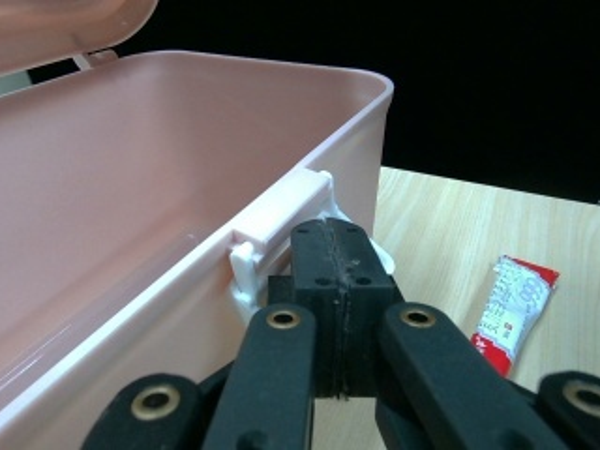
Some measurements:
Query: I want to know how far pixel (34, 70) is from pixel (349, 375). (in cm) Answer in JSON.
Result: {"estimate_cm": 137.7}
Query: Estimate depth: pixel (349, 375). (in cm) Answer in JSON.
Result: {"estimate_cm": 7.8}
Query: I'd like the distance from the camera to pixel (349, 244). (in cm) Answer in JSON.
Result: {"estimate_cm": 8.9}
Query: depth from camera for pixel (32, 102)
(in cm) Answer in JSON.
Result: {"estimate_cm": 20.0}
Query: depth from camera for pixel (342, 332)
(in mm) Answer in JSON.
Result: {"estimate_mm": 76}
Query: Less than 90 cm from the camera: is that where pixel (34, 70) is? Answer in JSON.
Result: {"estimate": false}
